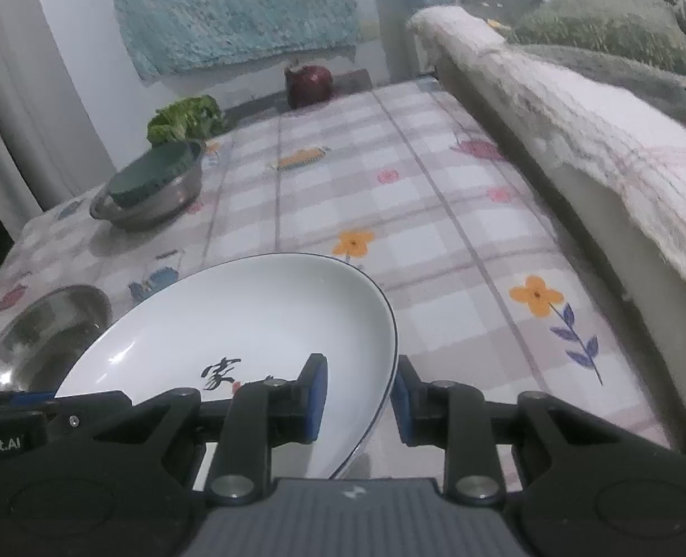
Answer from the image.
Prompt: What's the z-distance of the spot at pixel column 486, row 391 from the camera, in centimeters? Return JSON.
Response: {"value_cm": 20.7}

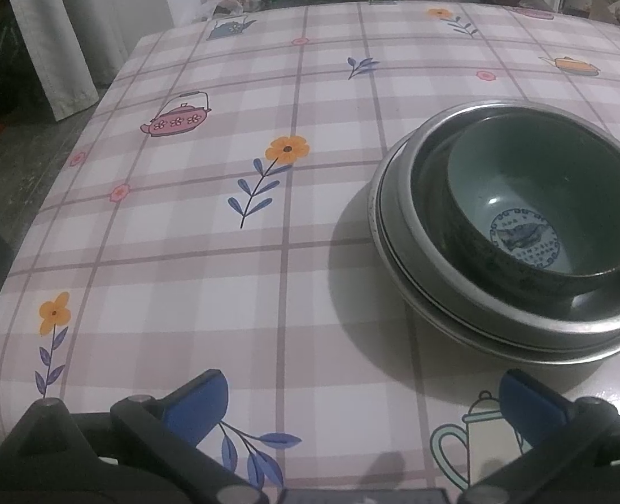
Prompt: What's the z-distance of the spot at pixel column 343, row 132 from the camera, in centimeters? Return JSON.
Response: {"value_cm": 34.4}

